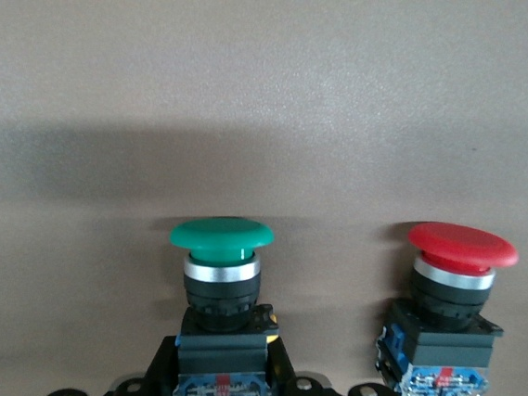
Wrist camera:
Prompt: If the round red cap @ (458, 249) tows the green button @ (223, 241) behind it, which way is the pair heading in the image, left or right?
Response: Right

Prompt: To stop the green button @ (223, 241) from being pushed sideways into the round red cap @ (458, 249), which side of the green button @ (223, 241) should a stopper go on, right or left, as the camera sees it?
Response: Right

